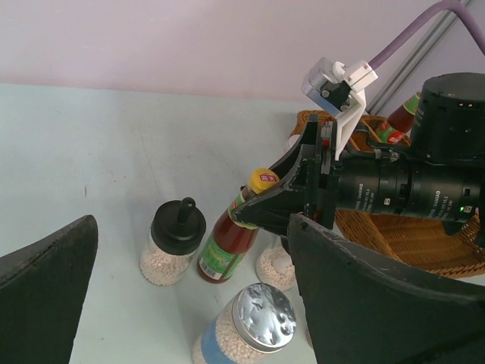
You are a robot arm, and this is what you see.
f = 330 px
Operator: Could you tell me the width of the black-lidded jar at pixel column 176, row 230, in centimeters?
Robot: 5.6 centimeters
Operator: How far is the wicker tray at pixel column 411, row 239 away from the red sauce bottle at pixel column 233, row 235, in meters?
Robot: 0.438 meters
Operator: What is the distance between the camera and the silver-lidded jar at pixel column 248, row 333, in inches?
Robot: 10.6 inches
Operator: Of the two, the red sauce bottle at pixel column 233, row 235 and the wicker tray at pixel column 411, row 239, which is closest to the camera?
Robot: The red sauce bottle
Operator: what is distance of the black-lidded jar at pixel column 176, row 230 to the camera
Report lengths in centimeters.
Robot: 36.0 centimeters
